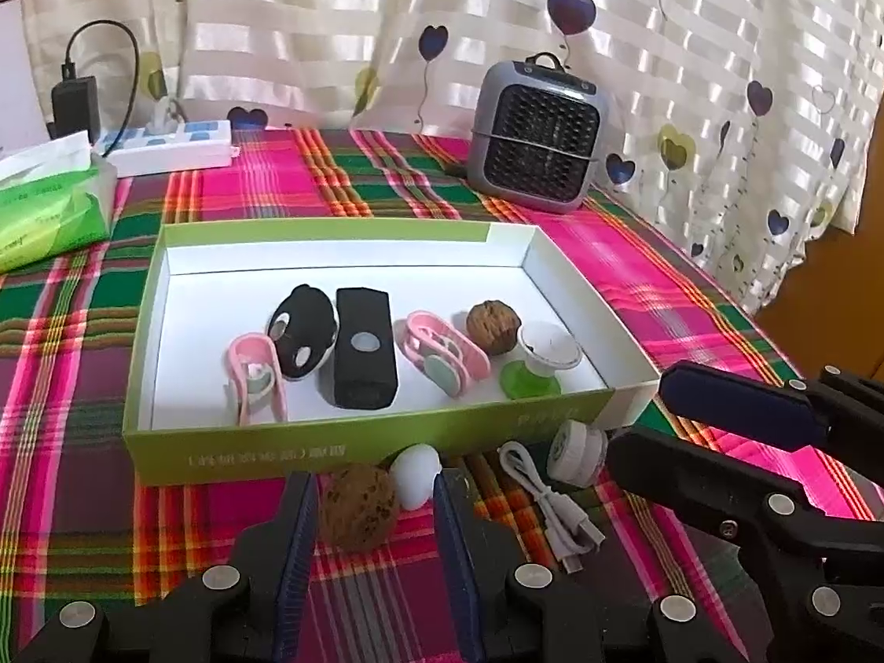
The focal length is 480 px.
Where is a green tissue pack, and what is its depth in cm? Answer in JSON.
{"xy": [40, 204], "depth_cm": 25.9}
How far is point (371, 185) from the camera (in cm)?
41.2
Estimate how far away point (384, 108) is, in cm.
51.5
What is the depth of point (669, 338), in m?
0.30
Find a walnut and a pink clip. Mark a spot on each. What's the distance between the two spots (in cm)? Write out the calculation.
Walnut: pixel (493, 325), depth ≈ 24.7 cm
Pink clip: pixel (428, 339), depth ≈ 23.4 cm
Offset in the image plane ≈ 3.7 cm
Depth offset = 24.7 − 23.4 = 1.3 cm
Total distance = √(offset in the image plane² + depth offset²) = √(3.7² + 1.3²) = 3.9 cm
